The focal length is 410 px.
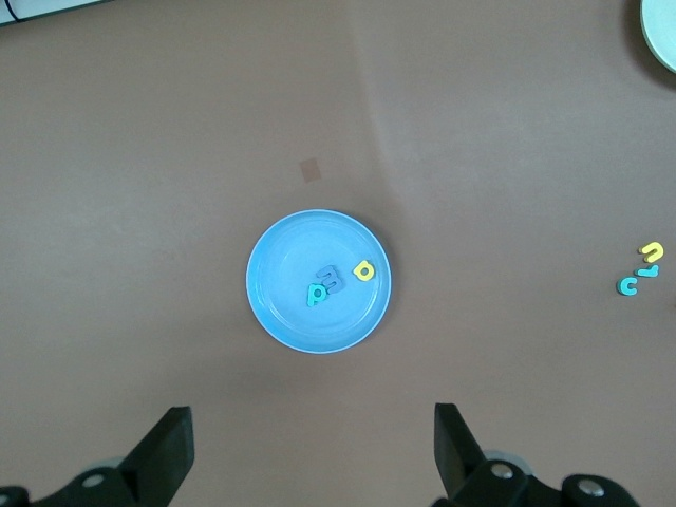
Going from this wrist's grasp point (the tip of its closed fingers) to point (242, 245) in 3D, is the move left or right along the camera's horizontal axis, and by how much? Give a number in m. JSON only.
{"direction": "left", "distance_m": 0.131}

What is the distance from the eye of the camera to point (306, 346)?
0.576 m

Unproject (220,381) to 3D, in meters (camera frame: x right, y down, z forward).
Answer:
(-0.180, 0.184, 0.606)

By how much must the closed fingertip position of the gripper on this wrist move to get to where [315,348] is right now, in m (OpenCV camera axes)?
(-0.026, 0.064, 0.410)

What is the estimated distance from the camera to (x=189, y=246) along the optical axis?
1.937 feet

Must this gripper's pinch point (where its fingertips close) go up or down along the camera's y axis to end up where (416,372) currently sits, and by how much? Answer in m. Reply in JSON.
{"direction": "down", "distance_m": 0.101}

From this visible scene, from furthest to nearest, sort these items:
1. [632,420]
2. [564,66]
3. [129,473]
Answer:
[632,420]
[564,66]
[129,473]

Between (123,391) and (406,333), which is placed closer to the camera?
(406,333)

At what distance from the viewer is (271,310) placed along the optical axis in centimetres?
58.1

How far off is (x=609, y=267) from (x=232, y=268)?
523mm

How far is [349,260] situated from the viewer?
571 mm

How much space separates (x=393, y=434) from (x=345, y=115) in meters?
0.459

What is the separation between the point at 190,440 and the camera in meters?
0.150

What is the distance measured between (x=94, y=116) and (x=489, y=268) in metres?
0.600

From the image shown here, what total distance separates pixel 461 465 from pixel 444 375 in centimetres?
49.3

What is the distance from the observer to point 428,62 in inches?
21.44

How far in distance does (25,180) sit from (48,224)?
0.235 feet

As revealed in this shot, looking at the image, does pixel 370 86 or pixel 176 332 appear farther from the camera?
pixel 176 332

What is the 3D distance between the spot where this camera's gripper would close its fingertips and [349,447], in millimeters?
488

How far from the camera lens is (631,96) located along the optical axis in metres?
0.531

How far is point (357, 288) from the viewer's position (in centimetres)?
57.3

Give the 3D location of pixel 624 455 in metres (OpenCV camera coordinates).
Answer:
(0.401, 0.280, 0.574)

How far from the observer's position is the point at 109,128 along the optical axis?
58.3 cm

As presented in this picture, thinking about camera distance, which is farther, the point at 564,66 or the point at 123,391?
the point at 123,391

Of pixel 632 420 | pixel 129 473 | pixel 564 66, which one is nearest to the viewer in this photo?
pixel 129 473

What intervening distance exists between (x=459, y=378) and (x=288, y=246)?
306mm

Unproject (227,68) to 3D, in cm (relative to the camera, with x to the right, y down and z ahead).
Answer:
(-15.7, -26.3, 56.3)
